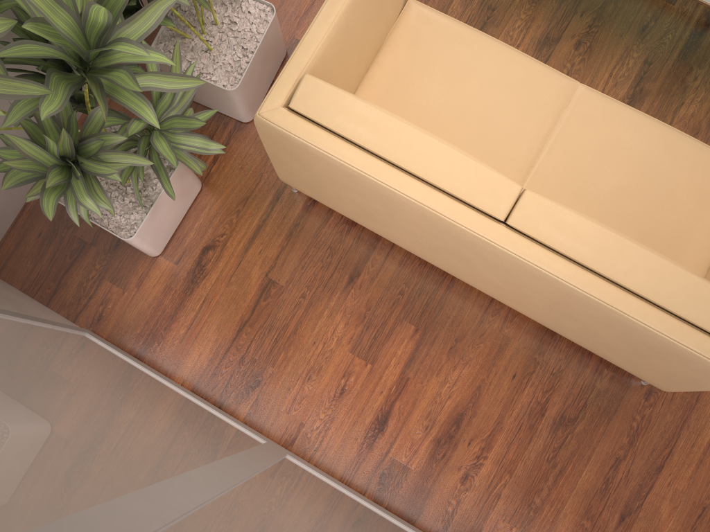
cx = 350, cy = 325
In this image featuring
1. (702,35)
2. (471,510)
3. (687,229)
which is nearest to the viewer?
(687,229)

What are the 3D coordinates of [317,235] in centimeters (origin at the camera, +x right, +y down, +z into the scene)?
(-15, -41, 278)

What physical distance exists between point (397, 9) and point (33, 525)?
2.27m

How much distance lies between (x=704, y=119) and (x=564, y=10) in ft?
2.64

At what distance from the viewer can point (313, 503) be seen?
1.99 metres

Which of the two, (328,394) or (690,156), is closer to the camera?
(690,156)

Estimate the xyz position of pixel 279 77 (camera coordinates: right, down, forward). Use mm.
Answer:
(-234, -824, 2030)

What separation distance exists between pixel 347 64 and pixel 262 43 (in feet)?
1.79

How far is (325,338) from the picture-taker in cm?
272

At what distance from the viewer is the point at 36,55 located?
1432mm

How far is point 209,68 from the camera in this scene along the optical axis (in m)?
2.59

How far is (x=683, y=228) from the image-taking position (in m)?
2.28

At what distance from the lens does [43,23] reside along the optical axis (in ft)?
4.48

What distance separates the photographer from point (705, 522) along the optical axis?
2.54m

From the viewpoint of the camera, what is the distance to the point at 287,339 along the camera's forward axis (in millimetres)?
2727

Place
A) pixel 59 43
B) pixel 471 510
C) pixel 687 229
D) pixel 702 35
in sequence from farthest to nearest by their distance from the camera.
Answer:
1. pixel 702 35
2. pixel 471 510
3. pixel 687 229
4. pixel 59 43

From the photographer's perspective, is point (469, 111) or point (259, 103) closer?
point (469, 111)

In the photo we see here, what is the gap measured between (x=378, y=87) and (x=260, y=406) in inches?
56.0

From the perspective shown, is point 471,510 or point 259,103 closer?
point 471,510

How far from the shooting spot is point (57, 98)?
1505 millimetres

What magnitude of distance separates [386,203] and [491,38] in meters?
0.89

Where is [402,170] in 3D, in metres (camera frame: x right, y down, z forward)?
(0.17, -0.50, 1.97)

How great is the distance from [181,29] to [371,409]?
6.00 ft
